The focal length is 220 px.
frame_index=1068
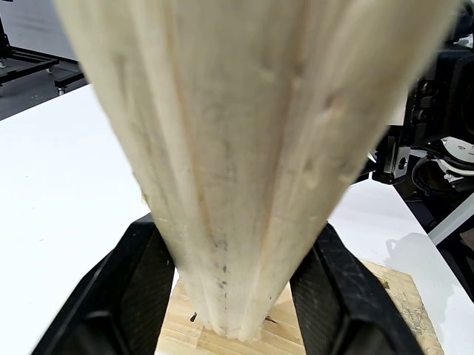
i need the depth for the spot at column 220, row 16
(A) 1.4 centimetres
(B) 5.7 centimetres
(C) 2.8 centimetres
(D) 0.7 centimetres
C

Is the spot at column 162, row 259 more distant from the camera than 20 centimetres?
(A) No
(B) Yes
A

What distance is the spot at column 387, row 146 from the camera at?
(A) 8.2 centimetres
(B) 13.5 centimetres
B

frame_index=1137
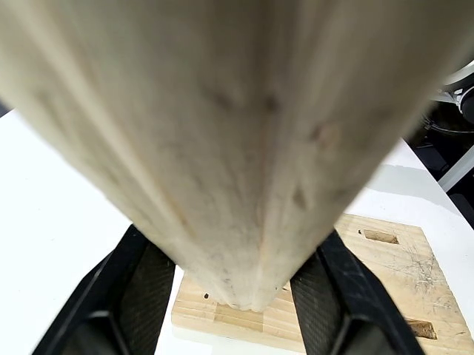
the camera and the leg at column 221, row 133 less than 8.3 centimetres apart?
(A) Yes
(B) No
A

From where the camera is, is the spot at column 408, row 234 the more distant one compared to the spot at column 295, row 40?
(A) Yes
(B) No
A

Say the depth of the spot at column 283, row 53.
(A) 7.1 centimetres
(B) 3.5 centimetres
B

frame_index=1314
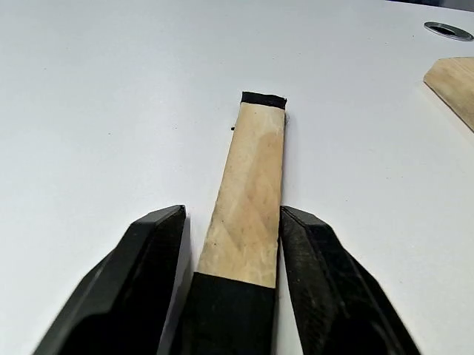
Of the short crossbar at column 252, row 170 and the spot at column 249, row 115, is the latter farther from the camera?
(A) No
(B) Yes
B

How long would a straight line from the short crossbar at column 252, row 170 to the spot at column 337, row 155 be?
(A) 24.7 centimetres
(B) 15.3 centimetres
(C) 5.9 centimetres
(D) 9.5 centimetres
C

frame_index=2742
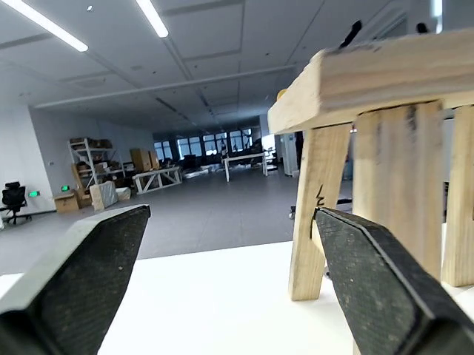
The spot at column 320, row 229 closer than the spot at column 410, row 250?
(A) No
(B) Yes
B

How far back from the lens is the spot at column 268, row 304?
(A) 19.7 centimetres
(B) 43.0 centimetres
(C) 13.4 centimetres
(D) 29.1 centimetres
D

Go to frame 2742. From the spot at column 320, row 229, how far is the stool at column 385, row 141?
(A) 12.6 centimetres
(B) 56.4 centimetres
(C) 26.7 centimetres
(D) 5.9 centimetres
D

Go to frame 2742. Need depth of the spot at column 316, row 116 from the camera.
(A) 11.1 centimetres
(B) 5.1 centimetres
A

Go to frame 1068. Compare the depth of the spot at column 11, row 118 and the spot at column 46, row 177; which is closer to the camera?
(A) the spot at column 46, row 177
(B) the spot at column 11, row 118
A

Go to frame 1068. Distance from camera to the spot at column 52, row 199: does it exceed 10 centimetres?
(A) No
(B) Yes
B

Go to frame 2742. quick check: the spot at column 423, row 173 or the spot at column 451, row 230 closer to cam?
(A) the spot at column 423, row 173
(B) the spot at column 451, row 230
A

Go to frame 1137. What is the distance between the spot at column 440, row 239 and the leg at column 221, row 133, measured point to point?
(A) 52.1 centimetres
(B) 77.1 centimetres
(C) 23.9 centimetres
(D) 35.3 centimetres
D

